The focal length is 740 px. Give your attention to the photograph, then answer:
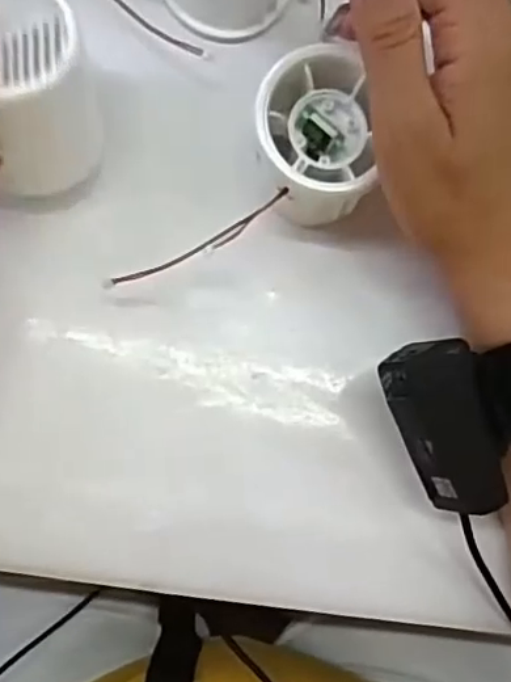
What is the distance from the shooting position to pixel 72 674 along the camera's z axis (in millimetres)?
454

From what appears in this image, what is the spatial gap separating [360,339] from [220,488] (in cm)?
9.2

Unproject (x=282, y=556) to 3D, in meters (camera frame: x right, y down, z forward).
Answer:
(0.012, 0.099, 0.319)

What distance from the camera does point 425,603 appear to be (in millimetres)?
316

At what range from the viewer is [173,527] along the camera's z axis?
316 mm

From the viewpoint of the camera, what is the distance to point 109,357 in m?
0.330

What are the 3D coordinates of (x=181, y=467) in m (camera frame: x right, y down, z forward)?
(-0.032, 0.058, 0.322)

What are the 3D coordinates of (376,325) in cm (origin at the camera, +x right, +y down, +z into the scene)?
(5.5, -0.3, 33.4)

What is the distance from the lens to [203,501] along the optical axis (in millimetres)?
320

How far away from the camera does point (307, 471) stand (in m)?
0.327

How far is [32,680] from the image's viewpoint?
1.470 feet

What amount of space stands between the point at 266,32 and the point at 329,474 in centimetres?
19.6

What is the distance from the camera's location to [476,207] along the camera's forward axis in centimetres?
27.2

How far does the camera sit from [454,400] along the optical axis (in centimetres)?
27.6

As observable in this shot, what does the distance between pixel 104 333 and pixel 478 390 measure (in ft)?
0.528
